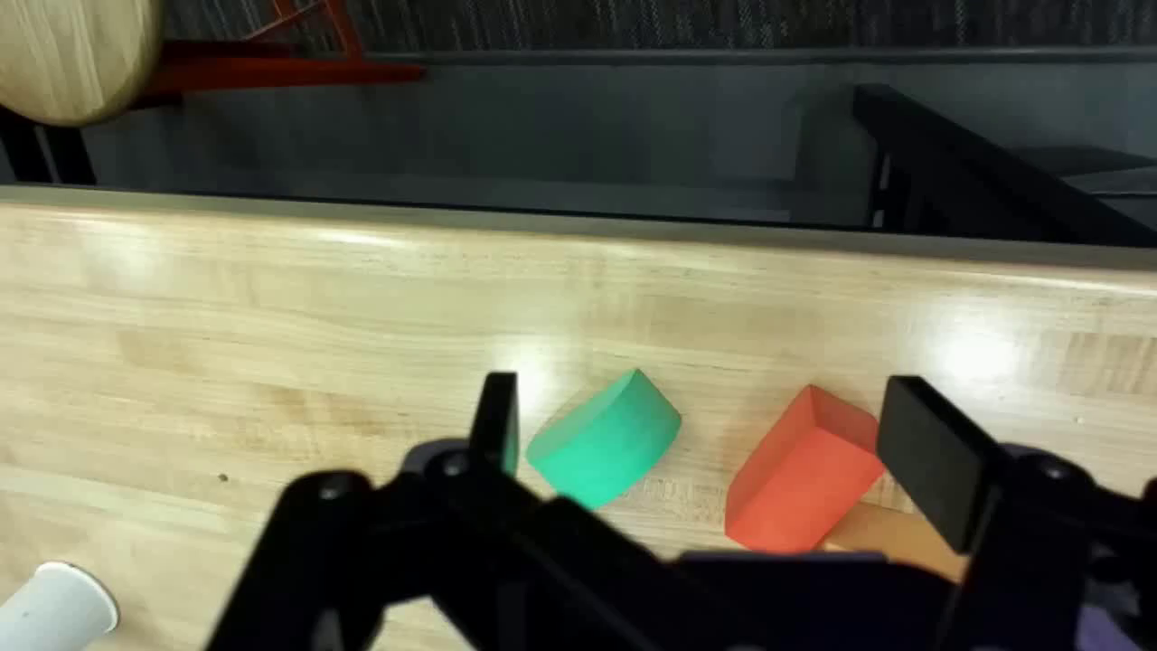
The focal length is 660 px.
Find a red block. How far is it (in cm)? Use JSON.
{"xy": [813, 467], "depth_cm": 28.7}
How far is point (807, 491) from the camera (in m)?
0.29
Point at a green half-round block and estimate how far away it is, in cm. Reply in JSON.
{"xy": [597, 450], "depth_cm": 31.3}
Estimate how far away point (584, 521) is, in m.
0.09
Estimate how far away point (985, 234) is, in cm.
45.9
